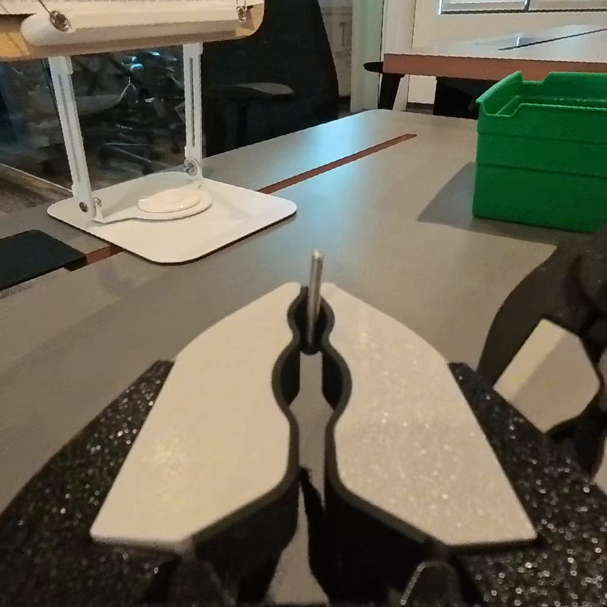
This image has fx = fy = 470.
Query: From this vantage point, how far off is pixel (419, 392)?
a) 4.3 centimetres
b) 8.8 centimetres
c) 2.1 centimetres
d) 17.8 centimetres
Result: b
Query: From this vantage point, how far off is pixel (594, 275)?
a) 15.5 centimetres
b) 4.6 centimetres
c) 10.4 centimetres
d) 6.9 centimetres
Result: a
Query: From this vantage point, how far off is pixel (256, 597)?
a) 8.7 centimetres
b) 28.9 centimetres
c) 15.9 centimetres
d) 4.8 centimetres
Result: c
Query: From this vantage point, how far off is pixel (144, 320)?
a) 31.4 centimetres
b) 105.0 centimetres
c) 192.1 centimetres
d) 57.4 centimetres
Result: a
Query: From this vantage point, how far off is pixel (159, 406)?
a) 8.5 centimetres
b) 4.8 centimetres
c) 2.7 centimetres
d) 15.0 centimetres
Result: a
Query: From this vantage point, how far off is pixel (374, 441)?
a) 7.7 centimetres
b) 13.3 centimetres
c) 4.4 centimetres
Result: a
